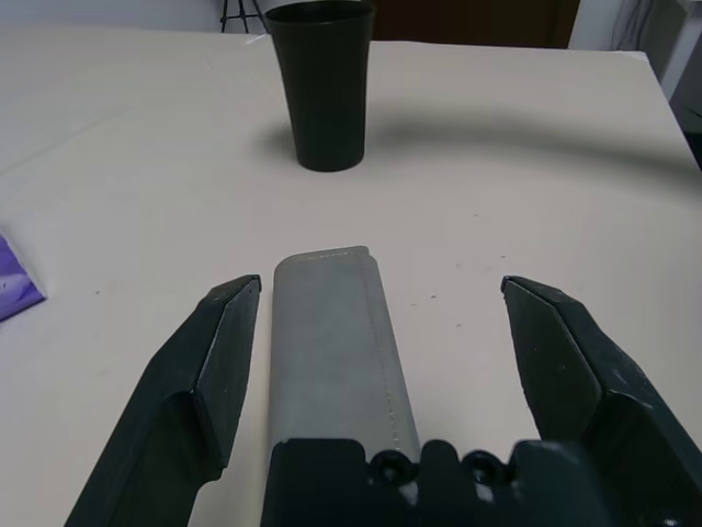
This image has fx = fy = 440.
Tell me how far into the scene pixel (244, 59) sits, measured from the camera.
Approx. 64.3 cm
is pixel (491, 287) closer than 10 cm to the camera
No
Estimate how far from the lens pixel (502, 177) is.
Approx. 34.9 cm
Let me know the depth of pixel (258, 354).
Approx. 22.3 cm
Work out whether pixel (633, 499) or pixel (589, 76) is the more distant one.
Pixel (589, 76)
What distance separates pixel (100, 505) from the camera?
Approx. 6.0 cm
